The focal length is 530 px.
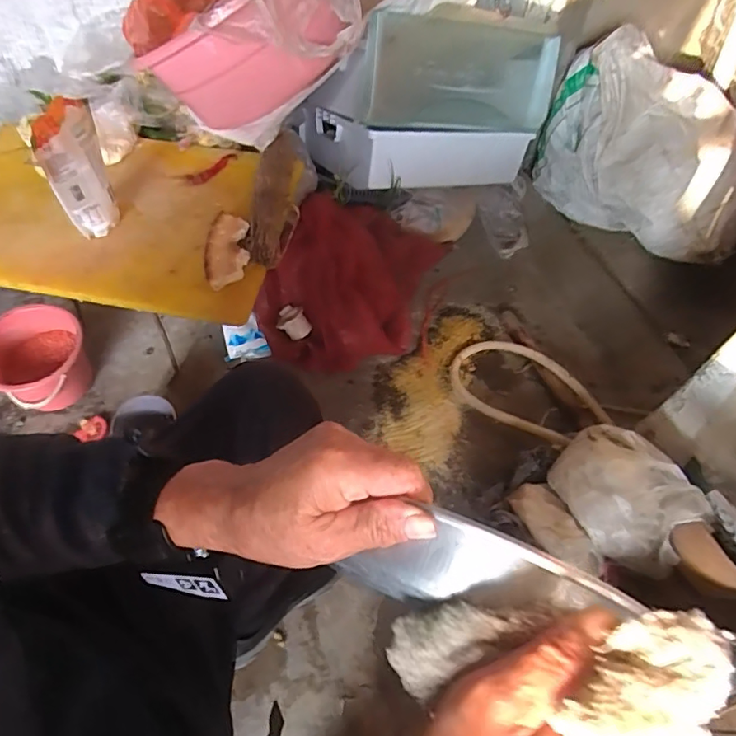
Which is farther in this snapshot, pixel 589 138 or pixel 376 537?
pixel 589 138

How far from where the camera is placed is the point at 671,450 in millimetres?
911

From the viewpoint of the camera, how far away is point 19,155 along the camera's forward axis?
0.883 meters

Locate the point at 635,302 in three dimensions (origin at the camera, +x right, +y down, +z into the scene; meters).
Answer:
(0.583, -0.142, 1.227)

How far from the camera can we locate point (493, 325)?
45.85 inches

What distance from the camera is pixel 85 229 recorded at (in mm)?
759

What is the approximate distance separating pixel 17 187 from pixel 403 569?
2.989 ft

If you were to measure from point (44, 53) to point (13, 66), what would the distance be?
0.198 feet

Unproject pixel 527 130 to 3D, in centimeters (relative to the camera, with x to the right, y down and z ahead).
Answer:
(28.9, -43.4, 101.6)

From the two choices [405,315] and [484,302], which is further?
[484,302]

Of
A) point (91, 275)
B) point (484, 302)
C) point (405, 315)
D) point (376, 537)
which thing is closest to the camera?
point (376, 537)

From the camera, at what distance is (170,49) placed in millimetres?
729

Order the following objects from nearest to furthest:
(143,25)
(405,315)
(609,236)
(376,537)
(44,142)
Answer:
(376,537), (44,142), (143,25), (405,315), (609,236)

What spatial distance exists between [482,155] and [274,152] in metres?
0.400

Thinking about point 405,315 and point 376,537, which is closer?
point 376,537

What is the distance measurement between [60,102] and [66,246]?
0.637 feet

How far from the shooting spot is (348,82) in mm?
952

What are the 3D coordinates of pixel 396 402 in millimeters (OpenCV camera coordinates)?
(53, 72, 1069)

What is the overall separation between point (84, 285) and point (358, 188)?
527 millimetres

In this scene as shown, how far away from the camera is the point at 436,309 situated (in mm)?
1187

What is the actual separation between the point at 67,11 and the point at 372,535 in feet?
3.575

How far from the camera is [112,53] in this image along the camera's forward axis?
2.905 ft

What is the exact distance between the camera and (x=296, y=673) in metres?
0.786
